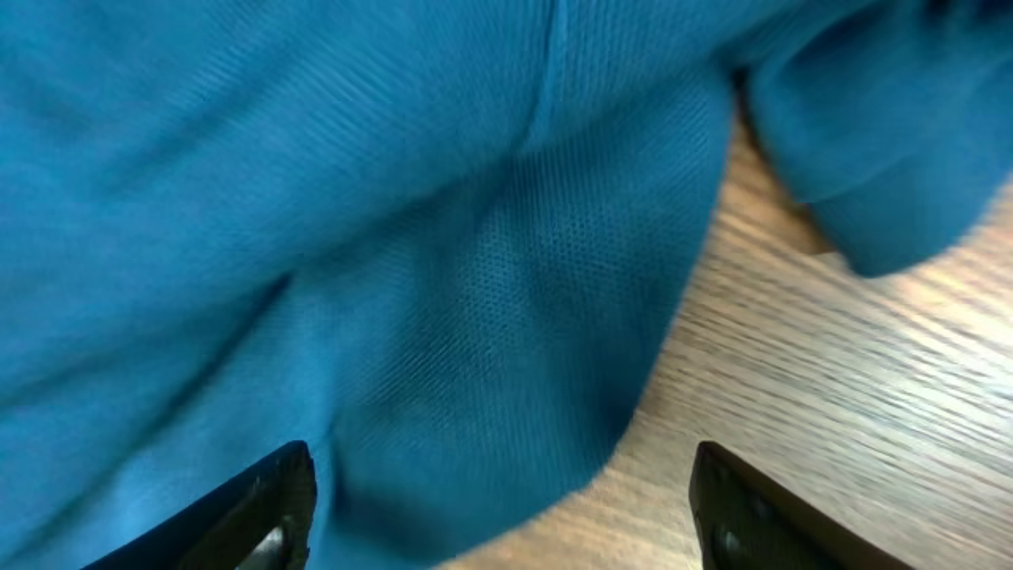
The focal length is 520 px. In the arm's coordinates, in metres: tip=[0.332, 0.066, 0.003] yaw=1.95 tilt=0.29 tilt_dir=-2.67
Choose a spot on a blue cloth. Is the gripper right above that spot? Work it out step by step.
Blue cloth: at (356, 200)
Going straight down, the gripper lands at: (504, 438)
Error right in the picture ≈ -0.020 m
Error up in the picture ≈ 0.049 m
Picture right, in the arm's axes = (cos(yaw), sin(yaw)) = (cos(1.95), sin(1.95)) = (-0.370, 0.929)
Picture up, in the arm's axes = (-sin(yaw), cos(yaw)) = (-0.929, -0.370)
Move = error right × picture right + error up × picture up = -0.020 × (-0.370, 0.929) + 0.049 × (-0.929, -0.370) = (-0.038, -0.037) m
Goal = tip + move = (0.332, 0.066) + (-0.038, -0.037) = (0.294, 0.029) m
Distance to move = √((-0.038)² + (-0.037)²) = 0.053 m
Lined up (within 0.02 m)? 0.053 ≥ 0.02, so no
